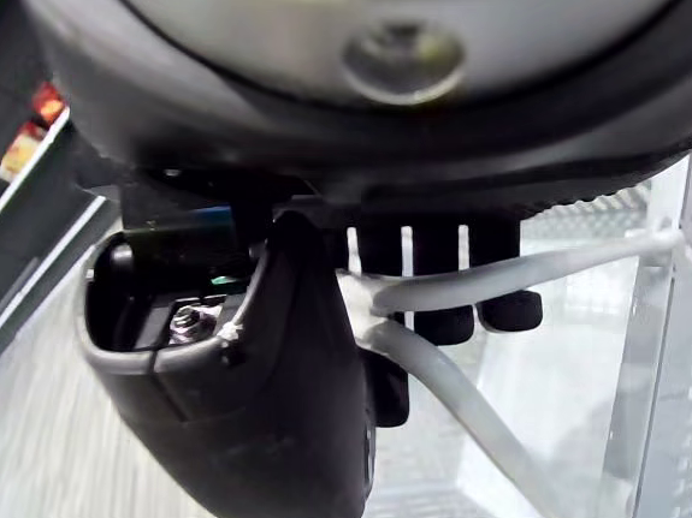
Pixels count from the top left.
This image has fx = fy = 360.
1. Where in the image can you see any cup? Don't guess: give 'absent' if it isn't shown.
absent
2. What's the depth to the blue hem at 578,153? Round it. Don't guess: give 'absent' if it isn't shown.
absent
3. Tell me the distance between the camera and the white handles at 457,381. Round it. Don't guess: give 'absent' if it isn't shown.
approximately 0.10 metres
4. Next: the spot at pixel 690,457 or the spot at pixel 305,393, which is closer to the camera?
the spot at pixel 305,393
